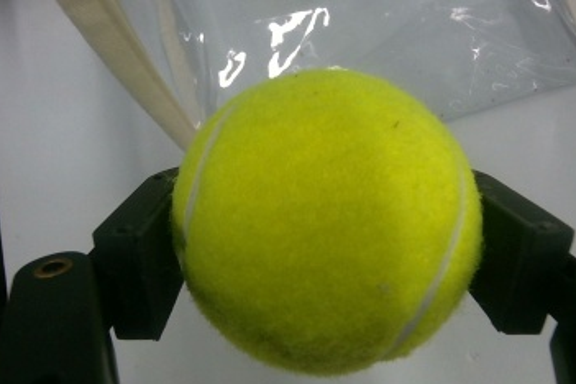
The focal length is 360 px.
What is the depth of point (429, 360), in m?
0.19
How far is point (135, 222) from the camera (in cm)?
7.5
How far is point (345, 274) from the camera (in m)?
0.07
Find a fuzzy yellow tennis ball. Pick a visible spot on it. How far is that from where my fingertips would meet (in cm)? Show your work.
Where the fingertips would meet: at (318, 217), depth ≈ 11.2 cm
Fuzzy yellow tennis ball: at (324, 217), depth ≈ 6.8 cm
Forward = object depth - fingertip depth = 6.8 - 11.2 = -4.4 cm
Right of the fingertips ≈ -0.2 cm
Down from the fingertips ≈ -0.3 cm
Total distance = √(forward² + right² + down²) = √((-4.4)² + (-0.2)² + (-0.3)²) = 4.4 cm
